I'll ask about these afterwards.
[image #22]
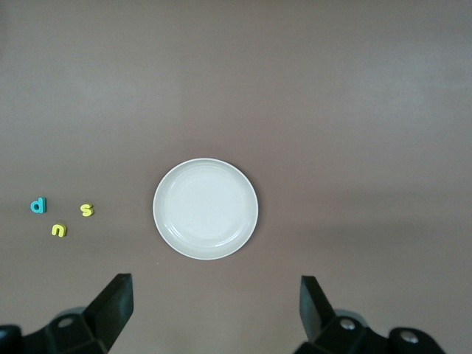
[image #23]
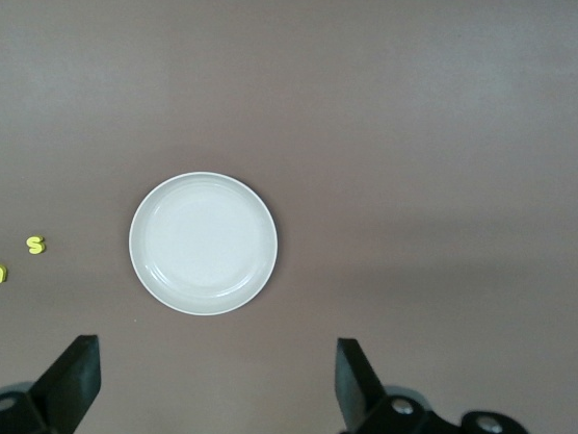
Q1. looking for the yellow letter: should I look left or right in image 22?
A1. Left.

